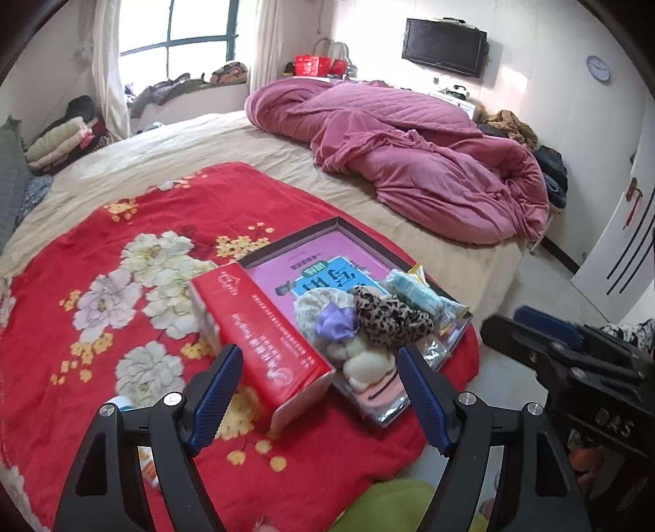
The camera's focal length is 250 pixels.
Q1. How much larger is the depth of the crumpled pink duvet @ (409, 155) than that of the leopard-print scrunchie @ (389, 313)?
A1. about 0.259 meters

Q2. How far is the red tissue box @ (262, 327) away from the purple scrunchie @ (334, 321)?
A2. about 0.073 meters

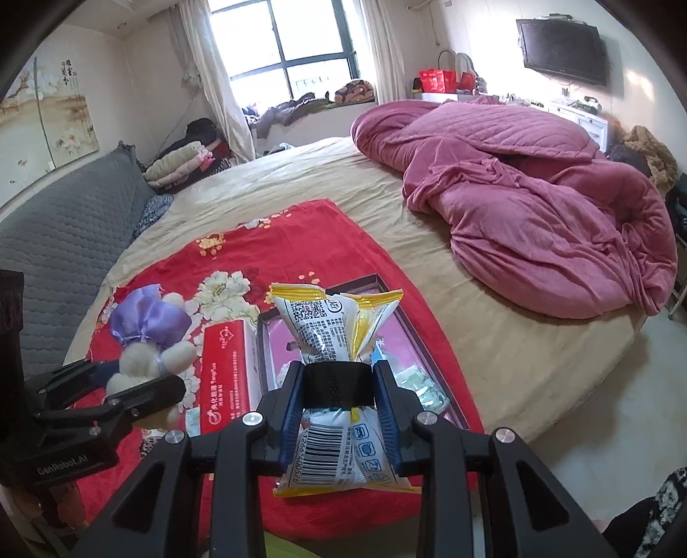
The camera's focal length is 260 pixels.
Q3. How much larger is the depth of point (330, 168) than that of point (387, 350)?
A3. about 0.710 meters

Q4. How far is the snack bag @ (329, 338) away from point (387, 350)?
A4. about 0.282 meters

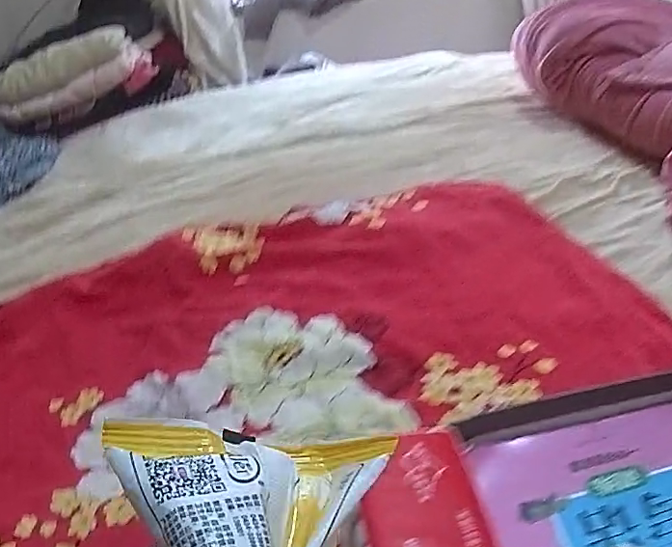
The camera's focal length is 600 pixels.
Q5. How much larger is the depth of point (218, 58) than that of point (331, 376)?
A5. about 1.859 meters

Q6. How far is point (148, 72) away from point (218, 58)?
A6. about 0.552 meters

